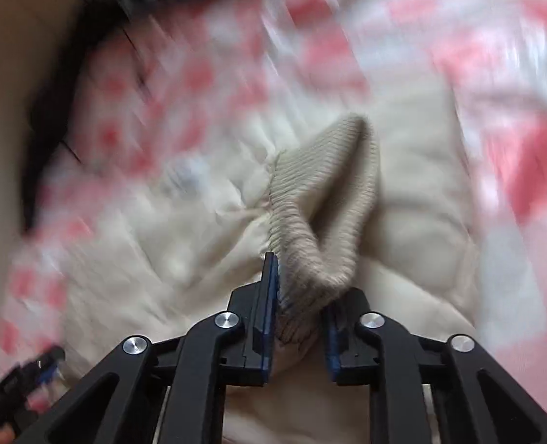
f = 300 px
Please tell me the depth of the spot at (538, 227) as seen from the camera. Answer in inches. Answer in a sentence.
From the lens, the spot at (538, 227) is about 4.6 inches away.
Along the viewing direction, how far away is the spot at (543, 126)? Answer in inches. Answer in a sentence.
By my estimate, the spot at (543, 126) is 5.0 inches from the camera.
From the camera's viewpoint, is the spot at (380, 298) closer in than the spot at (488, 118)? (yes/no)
Yes.
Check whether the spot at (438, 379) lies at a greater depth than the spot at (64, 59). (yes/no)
No.
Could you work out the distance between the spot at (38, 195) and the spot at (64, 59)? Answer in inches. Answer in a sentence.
The spot at (64, 59) lies at a distance from the spot at (38, 195) of about 12.8 inches.
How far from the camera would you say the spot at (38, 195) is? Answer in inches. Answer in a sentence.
Relative to the camera, the spot at (38, 195) sits at a depth of 20.7 inches.
